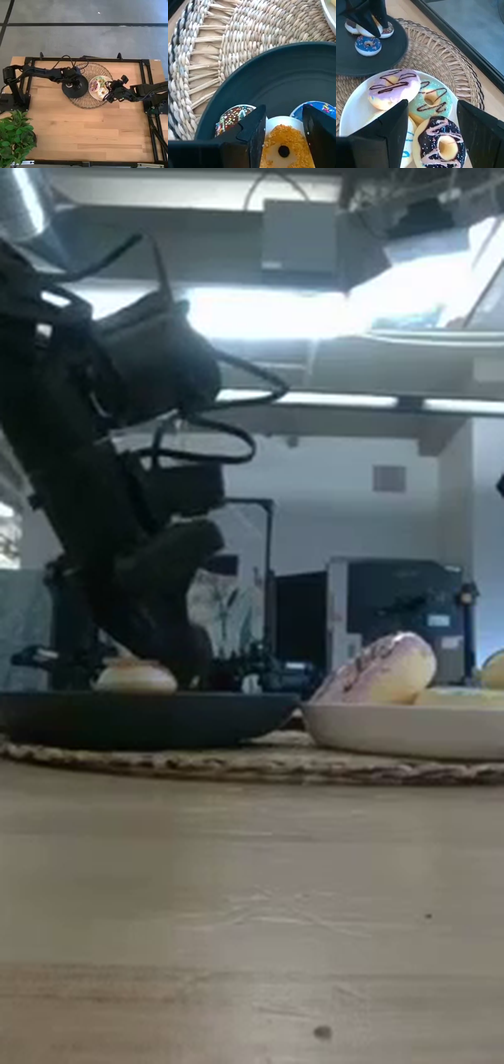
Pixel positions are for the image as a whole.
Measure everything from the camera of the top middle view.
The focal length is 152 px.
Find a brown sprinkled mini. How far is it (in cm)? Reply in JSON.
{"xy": [232, 119], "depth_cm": 12.6}
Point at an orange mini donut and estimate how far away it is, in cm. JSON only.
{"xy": [281, 139], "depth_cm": 9.9}
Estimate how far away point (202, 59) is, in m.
0.173
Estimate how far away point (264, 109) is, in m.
0.098
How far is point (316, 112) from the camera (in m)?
0.090
